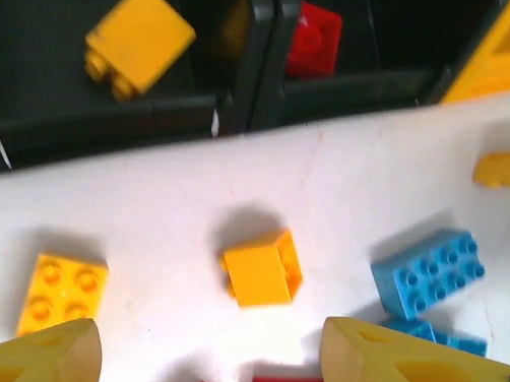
- To widen the gap between the red lego at (314, 39) and the yellow lego at (140, 39) by nudging only the yellow lego at (140, 39), which side of the yellow lego at (140, 39) do you touch, right or left, in the camera's view?
- right
- With a horizontal ruler's zero at the left edge of the photo, which has the smaller reading, the yellow lego at (140, 39) or the red lego at (314, 39)?
- the yellow lego
